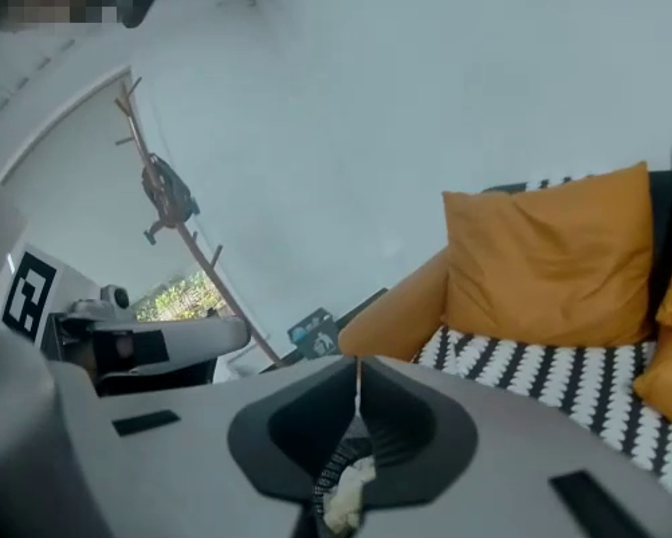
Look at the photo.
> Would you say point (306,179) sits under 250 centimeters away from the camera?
yes
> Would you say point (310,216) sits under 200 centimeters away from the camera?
yes
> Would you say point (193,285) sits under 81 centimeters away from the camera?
no
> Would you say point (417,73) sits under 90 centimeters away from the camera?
yes
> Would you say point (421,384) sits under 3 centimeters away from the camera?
no
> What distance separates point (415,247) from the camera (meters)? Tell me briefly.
The distance from the camera to point (415,247) is 1.033 meters.
